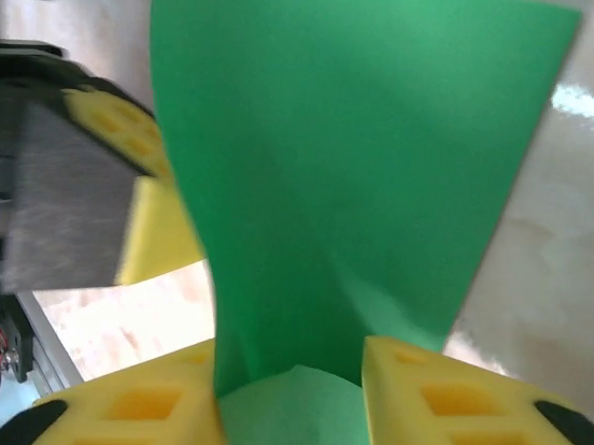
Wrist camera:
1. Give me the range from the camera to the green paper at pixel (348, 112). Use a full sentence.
The distance between the lens and the green paper at pixel (348, 112) is 0.106 m.
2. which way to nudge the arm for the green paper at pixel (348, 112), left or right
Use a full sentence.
Aligning the TCP with the green paper at pixel (348, 112) requires a shift to the right.
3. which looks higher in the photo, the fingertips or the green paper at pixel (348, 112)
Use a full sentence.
The green paper at pixel (348, 112) is higher in the photo.
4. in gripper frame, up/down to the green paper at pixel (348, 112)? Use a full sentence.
In the gripper's frame, the green paper at pixel (348, 112) sits relative to its pointing line, up or down, at 0.045 m up.
